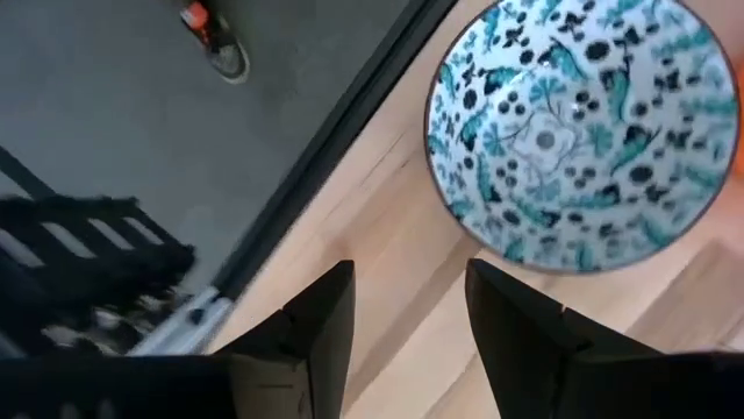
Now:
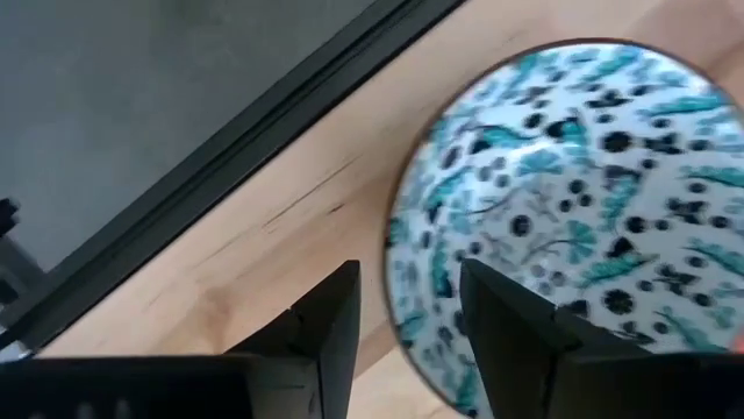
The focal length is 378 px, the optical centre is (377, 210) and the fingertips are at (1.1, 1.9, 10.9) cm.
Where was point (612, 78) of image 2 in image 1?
[563, 4]
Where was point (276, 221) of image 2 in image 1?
[367, 180]
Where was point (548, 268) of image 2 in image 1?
[578, 167]
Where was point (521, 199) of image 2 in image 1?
[539, 119]
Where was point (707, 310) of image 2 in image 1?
[708, 156]
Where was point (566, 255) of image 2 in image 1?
[592, 152]
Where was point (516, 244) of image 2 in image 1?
[546, 156]
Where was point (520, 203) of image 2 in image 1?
[539, 122]
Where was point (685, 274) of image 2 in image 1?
[684, 131]
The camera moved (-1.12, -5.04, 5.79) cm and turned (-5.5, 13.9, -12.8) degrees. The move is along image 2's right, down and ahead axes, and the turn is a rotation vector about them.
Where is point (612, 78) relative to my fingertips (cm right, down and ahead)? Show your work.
Same point in image 1: (563, 4)
Lens distortion: small
Without the rotation = (563, 4) rotated by (5.5, -13.9, 12.8) degrees = (508, 13)
Shift in x = 508 - 612 = -104 px
Pixels from centre = 508 - 377 = 131 px
Depth = (focal length * move right - pixels from centre * move ahead) / shift = (378 * (-1.12) - 131 * 5.79) / (-104) = (-423.36 - 758.49) / (-104) = -1181.85 / (-104) = 11.4 cm
Right of the camera = (x - centre x) * depth / focal length = (612 - 377) * 11.4 / 378 = 7.1 cm
Down from the camera = (y - centre y) * depth / focal length = (78 - 210) * 11.4 / 378 = -4.0 cm
From the fingertips = (right, down, depth) - fingertips = (7.1, -4.0, 11.4) - (1.1, 1.9, 10.9) = (6.0, -5.9, 0.5) cm
Is that point where the fingertips would close? no
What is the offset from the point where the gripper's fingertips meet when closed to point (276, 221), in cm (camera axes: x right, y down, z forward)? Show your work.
Same point in image 1: (367, 180)
Lens distortion: small
Without the rotation = (367, 180) rotated by (5.5, -13.9, 12.8) degrees = (284, 129)
Shift in y = 129 - 221 = -92 px
Pixels from centre = 129 - 210 = -81 px
Depth = (focal length * move down - pixels from centre * move ahead) / shift = (378 * (-5.04) - (-81) * 5.79) / (-92) = (-1905.12 - (-468.99)) / (-92) = -1436.13 / (-92) = 15.6 cm
Right of the camera = (x - centre x) * depth / focal length = (276 - 377) * 15.6 / 378 = -4.2 cm
Down from the camera = (y - centre y) * depth / focal length = (221 - 210) * 15.6 / 378 = 0.5 cm
From the fingertips = (right, down, depth) - fingertips = (-4.2, 0.5, 15.6) - (1.1, 1.9, 10.9) = (-5.3, -1.4, 4.7) cm
Is that point where the fingertips would close? no
